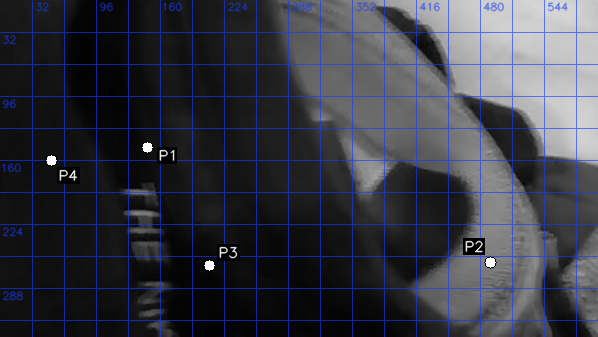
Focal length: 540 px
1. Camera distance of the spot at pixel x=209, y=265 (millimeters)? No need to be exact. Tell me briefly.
79 mm, roughly.
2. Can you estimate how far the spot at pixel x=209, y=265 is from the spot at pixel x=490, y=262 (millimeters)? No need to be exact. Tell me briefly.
~48 mm
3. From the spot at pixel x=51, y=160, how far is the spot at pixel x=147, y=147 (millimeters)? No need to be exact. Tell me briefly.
The distance is about 13 mm.
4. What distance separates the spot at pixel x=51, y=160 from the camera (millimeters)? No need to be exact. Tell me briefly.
Estimated at 76 mm.
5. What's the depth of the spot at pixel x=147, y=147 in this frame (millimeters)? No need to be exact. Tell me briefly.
Maybe 80 mm.
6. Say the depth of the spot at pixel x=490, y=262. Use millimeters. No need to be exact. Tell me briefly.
Looks like 91 mm.
